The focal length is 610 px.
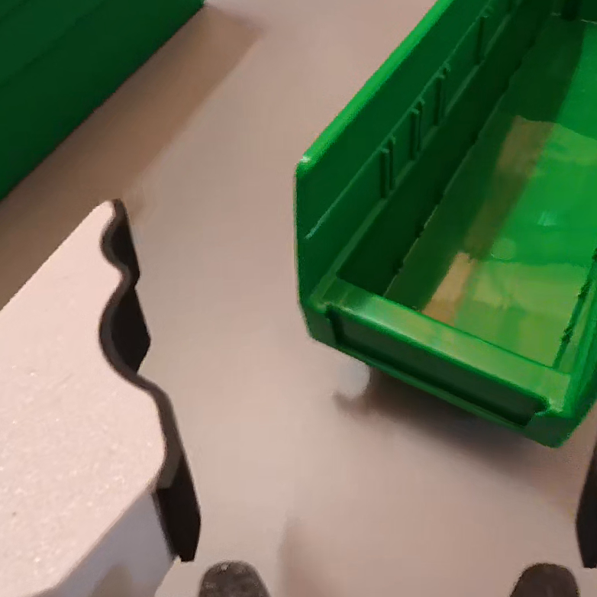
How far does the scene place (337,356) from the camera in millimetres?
257

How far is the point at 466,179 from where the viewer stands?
0.960ft

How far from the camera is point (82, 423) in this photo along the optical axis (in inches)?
3.22

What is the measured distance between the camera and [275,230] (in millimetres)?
298

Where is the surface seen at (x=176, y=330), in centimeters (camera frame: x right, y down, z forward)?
(-4.9, 1.1, 27.6)

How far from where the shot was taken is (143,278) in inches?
11.56

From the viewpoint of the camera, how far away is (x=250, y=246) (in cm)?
29.4

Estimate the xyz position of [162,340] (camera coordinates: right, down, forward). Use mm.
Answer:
(-54, 15, 274)

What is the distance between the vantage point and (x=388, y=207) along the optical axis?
234 mm

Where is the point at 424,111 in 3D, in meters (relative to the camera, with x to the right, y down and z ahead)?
(0.050, -0.073, 0.227)

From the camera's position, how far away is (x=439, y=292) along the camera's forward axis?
262mm

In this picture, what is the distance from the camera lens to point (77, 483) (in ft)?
0.246
